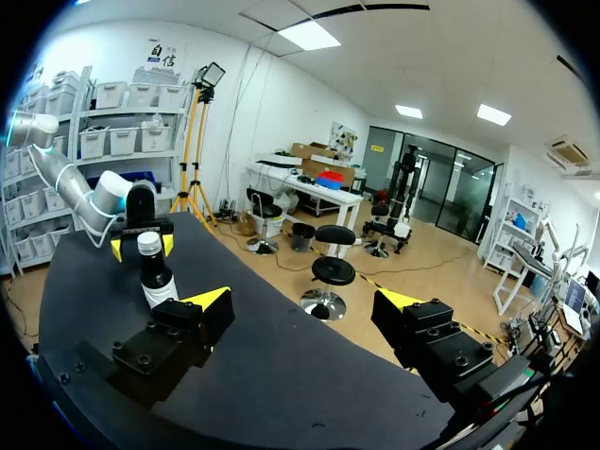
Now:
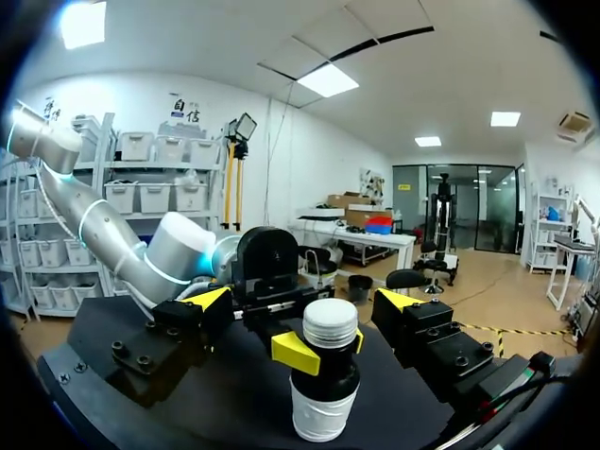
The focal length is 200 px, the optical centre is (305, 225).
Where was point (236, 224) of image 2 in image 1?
[195, 164]
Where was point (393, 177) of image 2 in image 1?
[368, 136]
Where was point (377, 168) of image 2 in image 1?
[352, 125]
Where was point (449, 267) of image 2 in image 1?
[397, 234]
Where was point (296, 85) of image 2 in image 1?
[276, 36]
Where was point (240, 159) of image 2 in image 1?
[206, 103]
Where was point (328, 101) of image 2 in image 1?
[308, 54]
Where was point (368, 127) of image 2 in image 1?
[349, 84]
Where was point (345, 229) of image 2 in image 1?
[296, 178]
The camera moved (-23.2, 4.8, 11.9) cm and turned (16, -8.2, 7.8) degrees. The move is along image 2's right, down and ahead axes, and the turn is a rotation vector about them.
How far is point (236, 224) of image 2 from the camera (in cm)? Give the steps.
In image 1: (195, 164)
Lens distortion: too large to triangulate
Depth ≈ 193.0 cm
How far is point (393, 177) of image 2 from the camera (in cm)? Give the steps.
In image 1: (368, 136)
Lens distortion: too large to triangulate
Depth ≈ 513.0 cm
